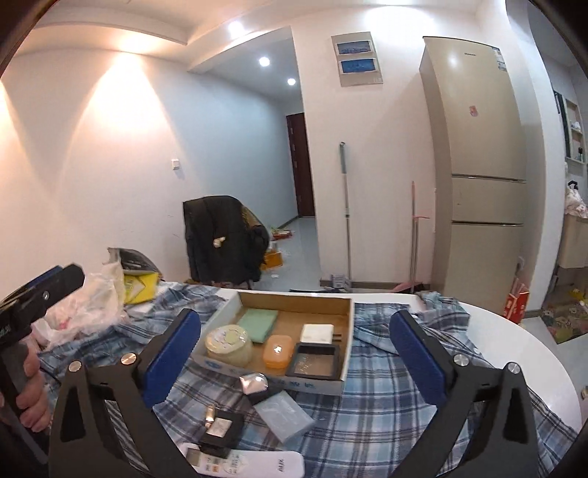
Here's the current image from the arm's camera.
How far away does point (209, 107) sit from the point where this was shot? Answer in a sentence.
In this image, the depth of point (209, 107) is roughly 217.6 cm.
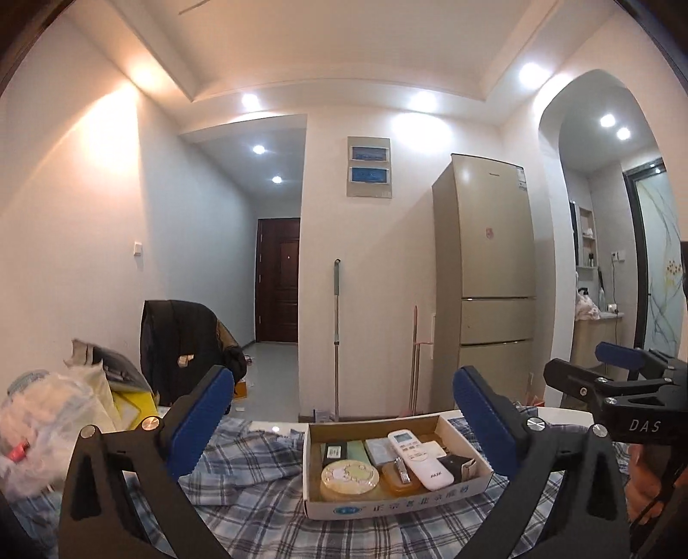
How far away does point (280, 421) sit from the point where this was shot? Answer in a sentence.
In this image, the depth of point (280, 421) is roughly 175.2 cm.
